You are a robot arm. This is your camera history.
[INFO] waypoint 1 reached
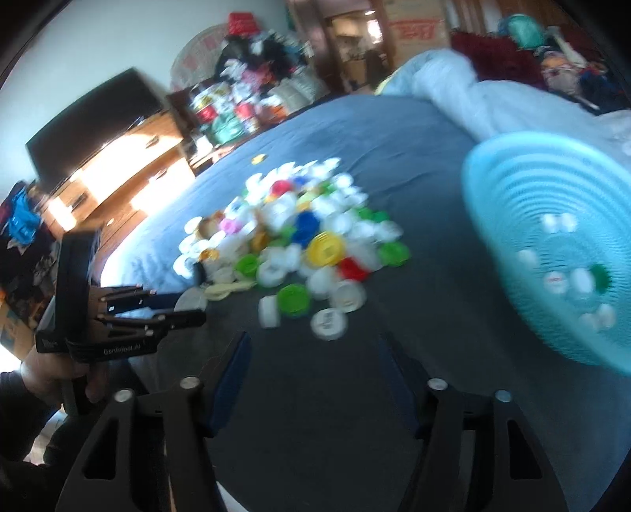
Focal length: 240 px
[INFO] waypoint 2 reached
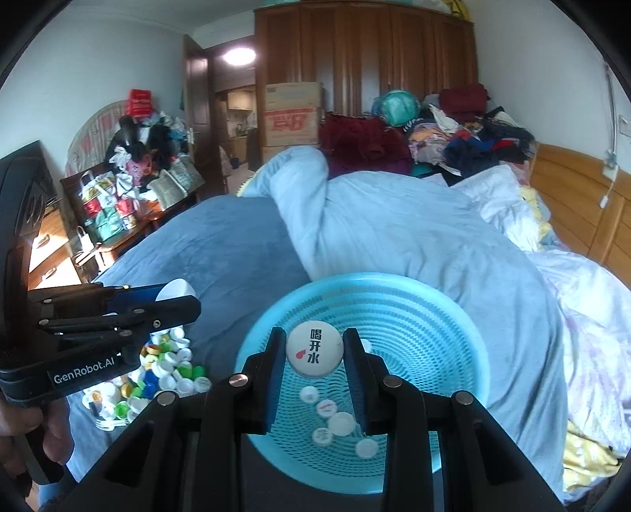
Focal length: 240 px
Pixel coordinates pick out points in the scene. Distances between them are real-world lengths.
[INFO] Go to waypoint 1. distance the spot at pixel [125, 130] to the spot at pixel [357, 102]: 113.7 cm
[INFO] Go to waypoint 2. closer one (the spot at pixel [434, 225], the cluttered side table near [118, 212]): The spot at pixel [434, 225]
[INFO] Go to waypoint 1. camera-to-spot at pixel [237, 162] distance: 63.7 cm
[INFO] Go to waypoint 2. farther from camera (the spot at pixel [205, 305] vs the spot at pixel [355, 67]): The spot at pixel [355, 67]
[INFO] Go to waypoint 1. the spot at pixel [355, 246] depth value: 25.4 cm
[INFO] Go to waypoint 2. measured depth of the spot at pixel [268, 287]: 62.2 cm
